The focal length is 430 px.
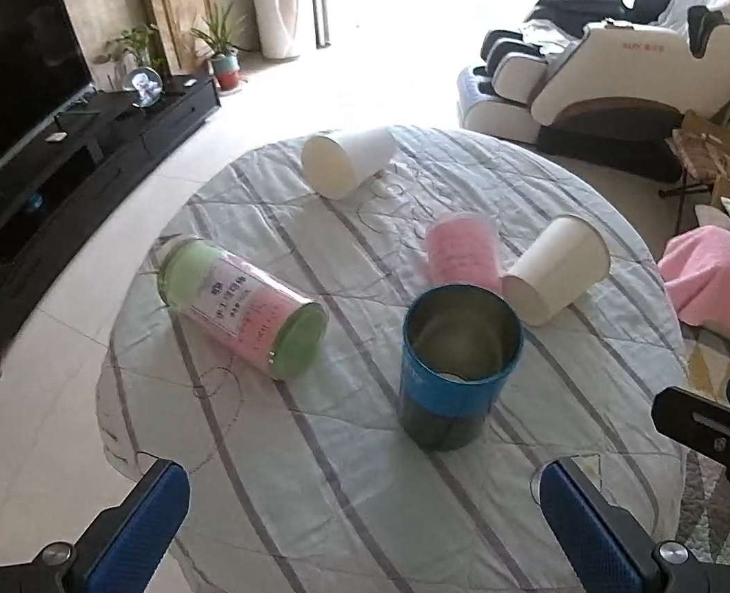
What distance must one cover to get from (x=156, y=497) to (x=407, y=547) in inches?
8.18

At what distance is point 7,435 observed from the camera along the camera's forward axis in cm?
95.8

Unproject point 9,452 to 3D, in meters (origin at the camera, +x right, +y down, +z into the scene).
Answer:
(-1.133, 0.457, 0.925)

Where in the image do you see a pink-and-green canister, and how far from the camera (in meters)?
[244, 307], 0.284 meters

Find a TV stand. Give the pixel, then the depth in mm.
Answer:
[47, 163], 1165 mm

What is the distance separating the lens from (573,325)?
0.34 m

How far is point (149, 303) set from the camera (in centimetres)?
36.2

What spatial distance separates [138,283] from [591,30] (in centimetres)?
163.6

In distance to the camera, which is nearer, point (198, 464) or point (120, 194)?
point (198, 464)

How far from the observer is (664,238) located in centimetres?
141.1

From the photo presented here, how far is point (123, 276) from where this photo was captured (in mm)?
1325

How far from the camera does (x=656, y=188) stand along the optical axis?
5.326 ft

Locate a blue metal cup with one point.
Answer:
[458, 363]

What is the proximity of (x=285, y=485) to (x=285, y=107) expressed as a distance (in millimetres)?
2028

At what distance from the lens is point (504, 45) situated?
1.54 m

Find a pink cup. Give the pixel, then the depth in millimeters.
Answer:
[461, 245], 330 millimeters

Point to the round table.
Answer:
[344,507]

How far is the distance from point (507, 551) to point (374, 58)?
2657 millimetres

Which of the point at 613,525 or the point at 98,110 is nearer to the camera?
the point at 613,525

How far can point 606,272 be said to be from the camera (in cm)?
33.5

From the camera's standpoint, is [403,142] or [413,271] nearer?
[413,271]

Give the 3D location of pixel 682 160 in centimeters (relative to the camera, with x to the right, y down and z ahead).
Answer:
(122.2, -56.7, 125.0)
